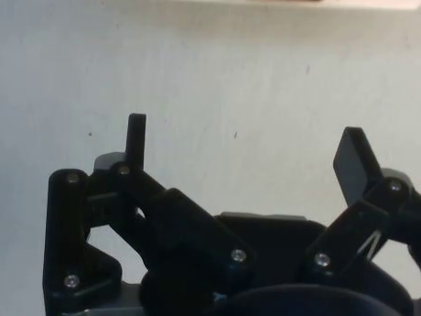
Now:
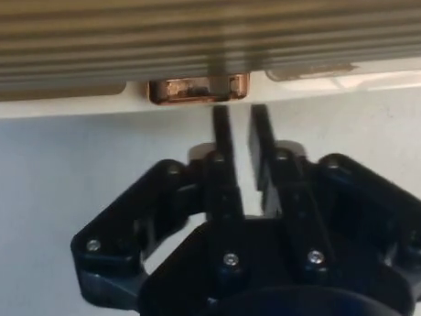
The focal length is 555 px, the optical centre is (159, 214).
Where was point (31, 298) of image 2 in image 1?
[41, 187]
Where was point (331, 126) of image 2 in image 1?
[354, 49]
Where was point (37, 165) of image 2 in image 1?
[65, 54]
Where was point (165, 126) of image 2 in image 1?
[197, 29]
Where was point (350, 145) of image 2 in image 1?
[367, 70]
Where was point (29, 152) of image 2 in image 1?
[58, 39]
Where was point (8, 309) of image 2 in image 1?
[17, 195]
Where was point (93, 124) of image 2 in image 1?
[127, 18]
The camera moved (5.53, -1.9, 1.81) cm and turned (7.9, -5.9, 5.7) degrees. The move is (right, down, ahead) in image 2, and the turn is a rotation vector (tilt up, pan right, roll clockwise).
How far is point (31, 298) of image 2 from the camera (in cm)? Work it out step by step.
In image 1: (41, 187)
Lens distortion: small
With the camera's turn undone = (41, 187) rotated by (-7.9, 5.9, -5.7) degrees = (101, 272)
Disparity in x = 101 − 31 = 70 px
Pixels from centre = 101 − 159 = -58 px
Depth = (focal length × move right − pixels from centre × move ahead) ÷ disparity = (555 × 5.53 − (-58) × 1.81) ÷ 70 = (3069.15 − (-104.98)) ÷ 70 = 3174.13 ÷ 70 = 45.3 cm
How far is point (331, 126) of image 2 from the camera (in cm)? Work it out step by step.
In image 1: (354, 49)
Lens distortion: small
With the camera's turn undone = (354, 49) rotated by (-7.9, 5.9, -5.7) degrees = (399, 103)
Disparity in x = 399 − 331 = 68 px
Pixels from centre = 399 − 159 = 240 px
Depth = (focal length × move right − pixels from centre × move ahead) ÷ disparity = (555 × 5.53 − 240 × 1.81) ÷ 68 = (3069.15 − 434.4) ÷ 68 = 2634.75 ÷ 68 = 38.7 cm
